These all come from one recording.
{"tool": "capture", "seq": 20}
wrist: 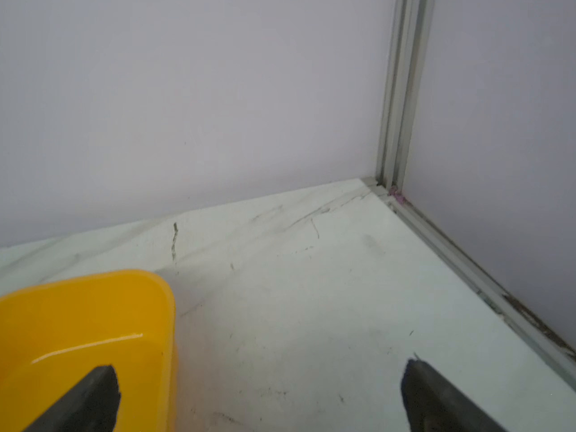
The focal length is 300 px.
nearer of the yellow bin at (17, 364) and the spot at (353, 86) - The yellow bin at (17, 364)
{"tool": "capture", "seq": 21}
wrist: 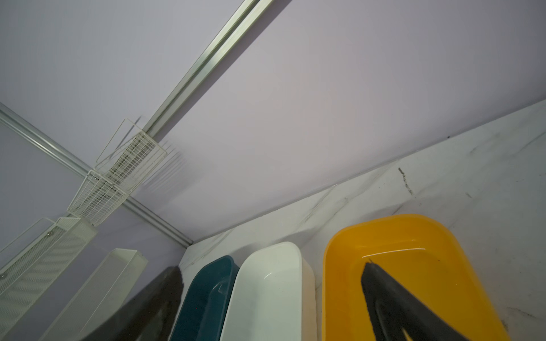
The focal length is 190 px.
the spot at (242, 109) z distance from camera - 439 mm
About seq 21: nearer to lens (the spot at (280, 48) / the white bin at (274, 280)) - The spot at (280, 48)
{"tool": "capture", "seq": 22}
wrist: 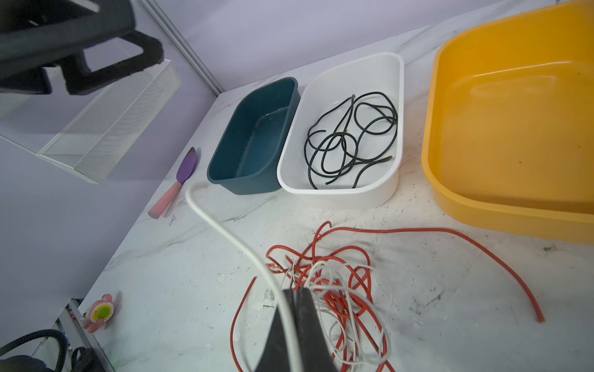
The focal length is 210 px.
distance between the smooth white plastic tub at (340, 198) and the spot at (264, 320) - 173 mm
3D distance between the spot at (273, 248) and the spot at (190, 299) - 164 mm
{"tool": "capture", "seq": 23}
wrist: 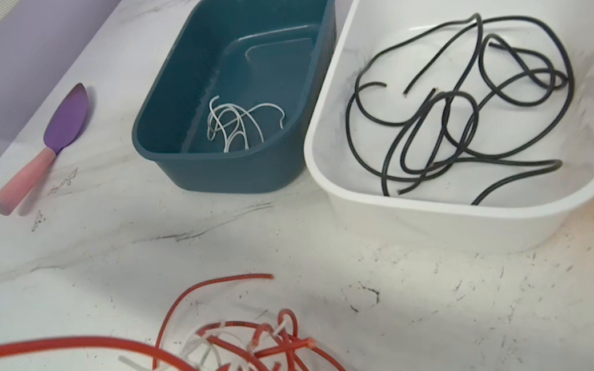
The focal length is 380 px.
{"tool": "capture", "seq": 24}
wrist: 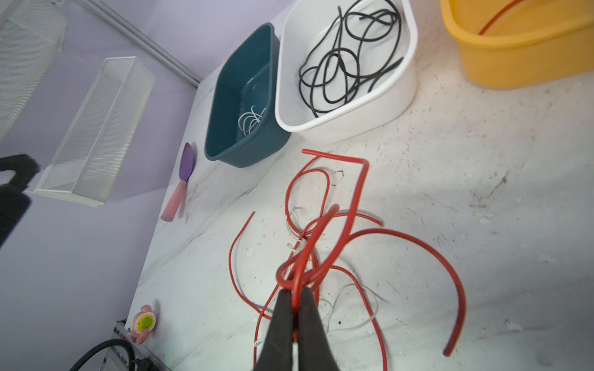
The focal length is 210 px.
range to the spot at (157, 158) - 646 mm
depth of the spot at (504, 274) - 145 mm
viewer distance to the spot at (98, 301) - 507 mm
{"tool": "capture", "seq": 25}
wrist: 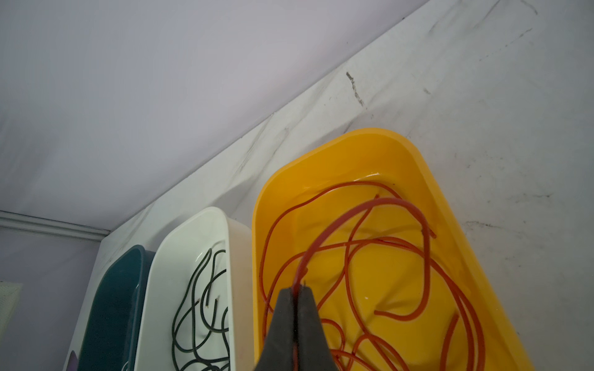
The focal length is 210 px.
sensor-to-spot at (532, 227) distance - 151 mm
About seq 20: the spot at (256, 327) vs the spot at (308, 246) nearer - The spot at (256, 327)
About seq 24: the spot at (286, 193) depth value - 302 mm
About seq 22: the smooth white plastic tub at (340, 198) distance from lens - 244 mm
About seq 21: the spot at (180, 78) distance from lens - 415 mm
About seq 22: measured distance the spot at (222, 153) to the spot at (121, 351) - 361 mm
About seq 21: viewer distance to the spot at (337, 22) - 315 mm
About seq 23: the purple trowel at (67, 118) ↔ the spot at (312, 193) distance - 378 mm
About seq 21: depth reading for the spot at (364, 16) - 304 mm
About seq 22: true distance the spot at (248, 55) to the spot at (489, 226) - 696 mm
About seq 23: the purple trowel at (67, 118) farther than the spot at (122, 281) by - 168 mm
